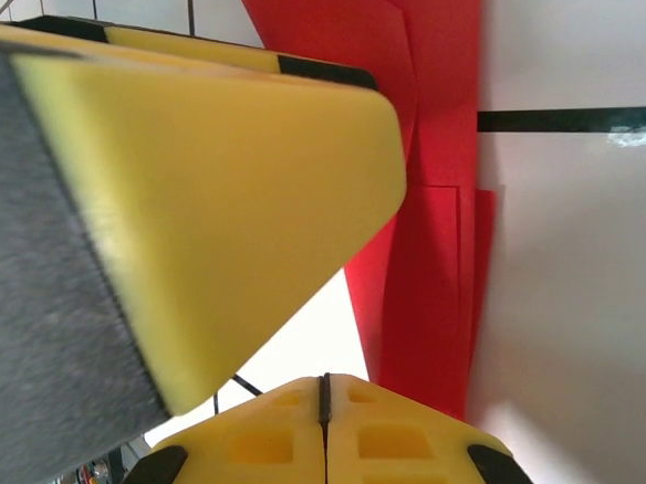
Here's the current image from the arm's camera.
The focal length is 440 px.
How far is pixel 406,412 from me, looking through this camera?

7.3 cm

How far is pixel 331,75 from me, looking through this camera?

9.3 cm

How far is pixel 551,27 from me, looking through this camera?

7.5 cm

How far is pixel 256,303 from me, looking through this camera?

4.4 cm

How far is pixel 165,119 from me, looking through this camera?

3.5 cm

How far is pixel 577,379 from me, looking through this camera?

8.3 cm

